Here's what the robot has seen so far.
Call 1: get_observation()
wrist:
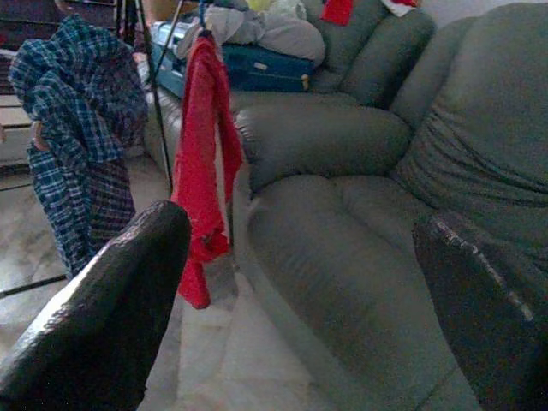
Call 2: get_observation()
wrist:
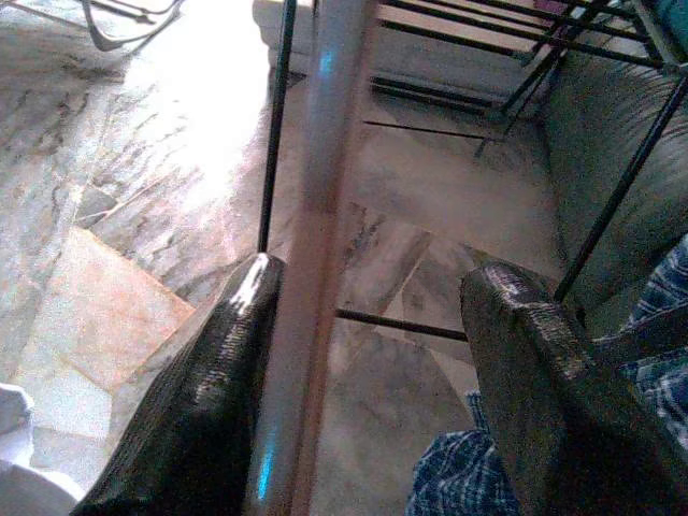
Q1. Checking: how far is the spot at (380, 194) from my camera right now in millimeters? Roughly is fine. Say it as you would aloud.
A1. Nine hundred ninety millimetres.

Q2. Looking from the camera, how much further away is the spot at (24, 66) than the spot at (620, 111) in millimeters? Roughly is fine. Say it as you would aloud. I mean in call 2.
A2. Two hundred seventy-three millimetres.

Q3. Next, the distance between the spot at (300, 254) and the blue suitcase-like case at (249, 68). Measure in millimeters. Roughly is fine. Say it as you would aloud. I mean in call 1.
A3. Six hundred fifty-five millimetres.

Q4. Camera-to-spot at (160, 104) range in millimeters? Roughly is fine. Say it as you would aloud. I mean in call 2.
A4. One thousand sixty millimetres.

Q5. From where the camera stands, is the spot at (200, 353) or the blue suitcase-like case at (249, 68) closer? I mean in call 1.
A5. The spot at (200, 353).

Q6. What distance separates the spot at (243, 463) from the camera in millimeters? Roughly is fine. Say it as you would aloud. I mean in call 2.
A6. Fifty-nine millimetres.

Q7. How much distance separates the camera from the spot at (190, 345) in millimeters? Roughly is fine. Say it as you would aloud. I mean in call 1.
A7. Eight hundred seventy-five millimetres.

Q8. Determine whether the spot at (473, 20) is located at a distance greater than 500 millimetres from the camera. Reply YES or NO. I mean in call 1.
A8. YES.

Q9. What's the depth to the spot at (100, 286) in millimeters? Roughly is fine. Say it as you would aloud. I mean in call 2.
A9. Seven hundred sixty-four millimetres.

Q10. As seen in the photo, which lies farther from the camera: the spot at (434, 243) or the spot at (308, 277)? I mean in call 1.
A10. The spot at (308, 277).

